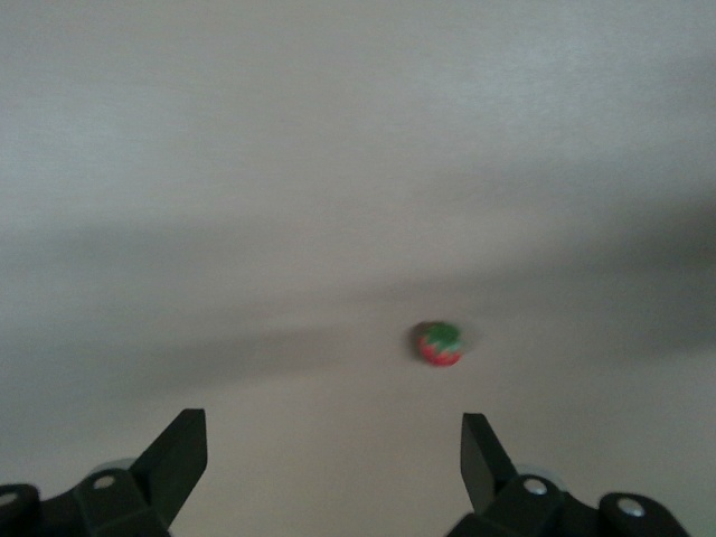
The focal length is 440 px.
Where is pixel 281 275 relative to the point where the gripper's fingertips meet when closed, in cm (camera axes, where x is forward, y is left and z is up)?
(14.4, 4.7, 6.0)

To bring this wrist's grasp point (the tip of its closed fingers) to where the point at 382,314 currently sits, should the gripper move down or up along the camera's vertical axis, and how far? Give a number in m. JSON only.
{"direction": "up", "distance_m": 0.031}

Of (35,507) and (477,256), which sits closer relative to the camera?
(35,507)

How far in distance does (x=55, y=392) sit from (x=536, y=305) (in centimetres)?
36.5

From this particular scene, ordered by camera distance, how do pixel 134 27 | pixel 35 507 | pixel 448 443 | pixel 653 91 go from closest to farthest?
1. pixel 35 507
2. pixel 134 27
3. pixel 653 91
4. pixel 448 443

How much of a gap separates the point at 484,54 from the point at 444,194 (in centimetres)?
9.4

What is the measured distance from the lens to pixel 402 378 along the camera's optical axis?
0.335 metres

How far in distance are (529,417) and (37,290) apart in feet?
1.253

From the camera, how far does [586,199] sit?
1.024 feet

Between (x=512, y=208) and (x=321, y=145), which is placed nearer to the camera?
(x=321, y=145)

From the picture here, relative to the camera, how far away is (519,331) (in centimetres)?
33.4

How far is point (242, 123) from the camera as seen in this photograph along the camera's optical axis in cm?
28.2

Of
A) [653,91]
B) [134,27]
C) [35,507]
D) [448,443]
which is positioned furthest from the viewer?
[448,443]

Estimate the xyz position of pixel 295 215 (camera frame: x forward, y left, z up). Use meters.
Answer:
(0.299, 0.045, 0.040)

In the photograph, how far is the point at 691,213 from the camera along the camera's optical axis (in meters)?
0.320

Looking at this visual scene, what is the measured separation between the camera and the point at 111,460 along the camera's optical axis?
333 mm

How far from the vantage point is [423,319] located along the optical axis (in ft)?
1.069

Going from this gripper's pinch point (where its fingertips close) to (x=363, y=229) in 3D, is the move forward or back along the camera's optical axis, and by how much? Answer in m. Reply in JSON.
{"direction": "forward", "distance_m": 0.141}

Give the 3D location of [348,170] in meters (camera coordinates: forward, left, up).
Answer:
(0.295, 0.009, 0.070)

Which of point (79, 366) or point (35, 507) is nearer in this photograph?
point (35, 507)

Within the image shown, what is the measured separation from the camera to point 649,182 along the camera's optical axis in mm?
312

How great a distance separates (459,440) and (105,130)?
343mm

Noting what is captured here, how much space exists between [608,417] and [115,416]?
1.290ft

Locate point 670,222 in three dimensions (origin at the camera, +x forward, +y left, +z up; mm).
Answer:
(320, -231, 38)

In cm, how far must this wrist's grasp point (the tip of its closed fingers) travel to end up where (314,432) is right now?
18.9

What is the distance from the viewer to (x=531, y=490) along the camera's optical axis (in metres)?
0.103

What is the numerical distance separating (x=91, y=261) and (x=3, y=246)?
0.185ft
